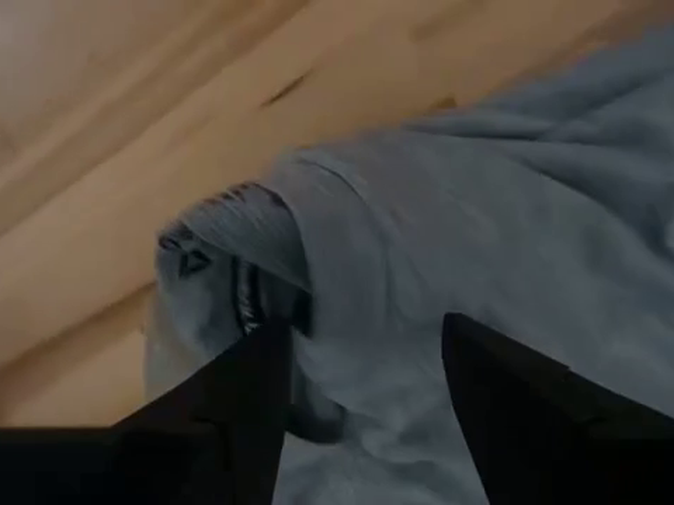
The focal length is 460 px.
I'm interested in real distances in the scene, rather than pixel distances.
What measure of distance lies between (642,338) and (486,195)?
0.247 feet

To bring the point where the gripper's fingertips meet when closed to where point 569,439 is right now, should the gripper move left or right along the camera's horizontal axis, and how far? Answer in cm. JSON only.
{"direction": "right", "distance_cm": 2.2}

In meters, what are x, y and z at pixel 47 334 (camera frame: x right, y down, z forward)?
(-0.131, 0.037, 0.201)

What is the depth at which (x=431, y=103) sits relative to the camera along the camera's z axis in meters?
0.170

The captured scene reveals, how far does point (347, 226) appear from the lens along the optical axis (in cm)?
15.3

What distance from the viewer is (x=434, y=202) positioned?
16.2 cm

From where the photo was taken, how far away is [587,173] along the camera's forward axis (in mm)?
160

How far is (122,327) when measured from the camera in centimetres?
19.5

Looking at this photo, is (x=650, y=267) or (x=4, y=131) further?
(x=4, y=131)

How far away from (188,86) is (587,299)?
17.3 cm

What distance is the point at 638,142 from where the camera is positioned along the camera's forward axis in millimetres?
158

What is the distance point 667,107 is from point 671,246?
0.048m

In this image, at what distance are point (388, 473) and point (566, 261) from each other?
0.104 meters

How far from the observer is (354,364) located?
0.164 meters

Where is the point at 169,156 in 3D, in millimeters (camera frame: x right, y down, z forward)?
(-70, -40, 187)

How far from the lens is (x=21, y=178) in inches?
7.82

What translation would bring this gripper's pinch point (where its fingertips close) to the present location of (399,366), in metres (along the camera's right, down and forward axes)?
(0.014, 0.022, 0.057)

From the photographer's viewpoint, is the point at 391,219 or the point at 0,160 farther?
the point at 0,160

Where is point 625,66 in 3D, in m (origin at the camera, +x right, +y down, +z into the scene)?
(0.100, -0.065, 0.159)

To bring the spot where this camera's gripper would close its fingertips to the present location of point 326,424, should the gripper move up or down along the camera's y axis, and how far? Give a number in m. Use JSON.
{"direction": "down", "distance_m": 0.045}

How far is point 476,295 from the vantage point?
16.5 centimetres

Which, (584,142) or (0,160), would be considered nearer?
(584,142)

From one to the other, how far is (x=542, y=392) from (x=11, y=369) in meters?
0.229

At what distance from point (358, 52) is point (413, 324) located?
0.104 m

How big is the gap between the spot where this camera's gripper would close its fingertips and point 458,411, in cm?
2.6
